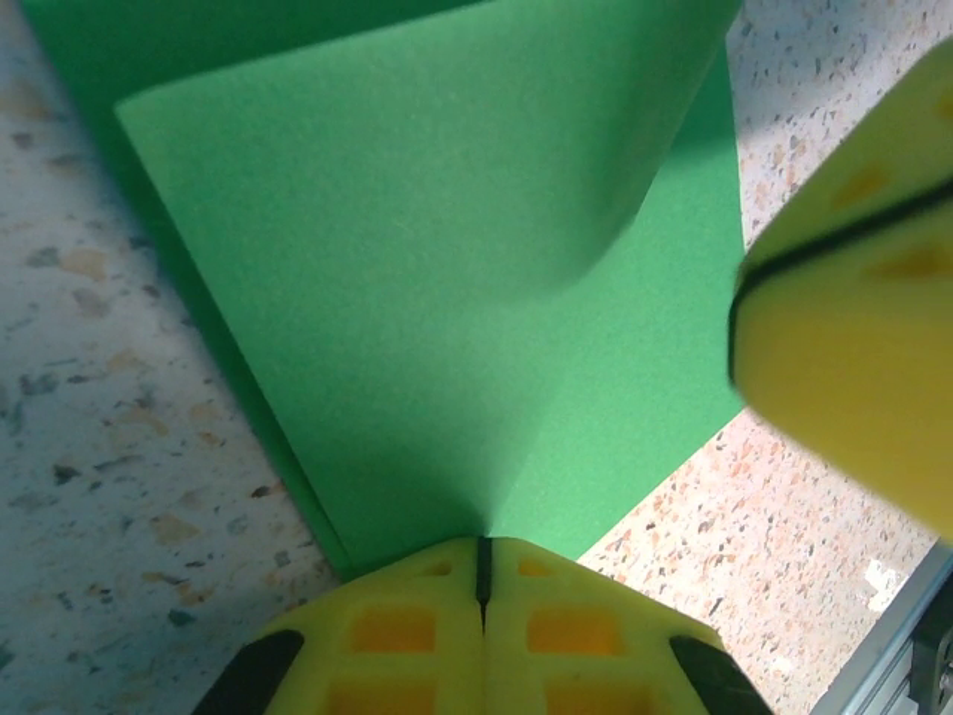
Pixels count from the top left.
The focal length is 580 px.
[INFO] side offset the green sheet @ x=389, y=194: 1.2 cm to the left
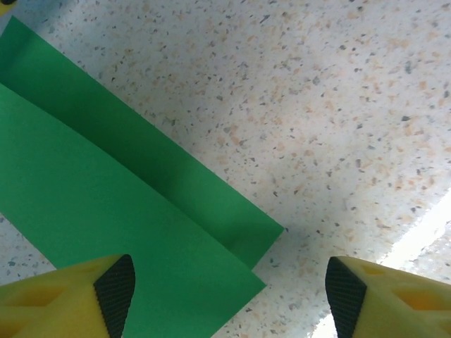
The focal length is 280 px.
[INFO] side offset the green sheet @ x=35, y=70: 11.3 cm to the left
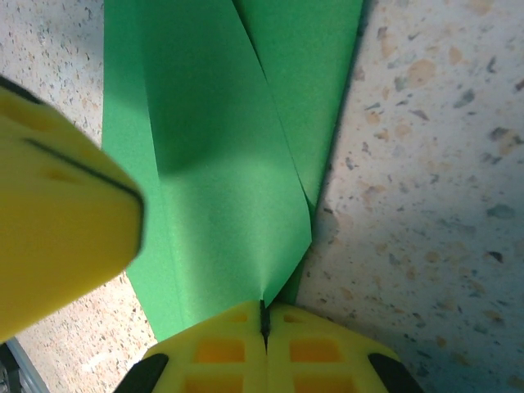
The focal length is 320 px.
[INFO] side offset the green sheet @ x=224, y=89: 1.1 cm to the left
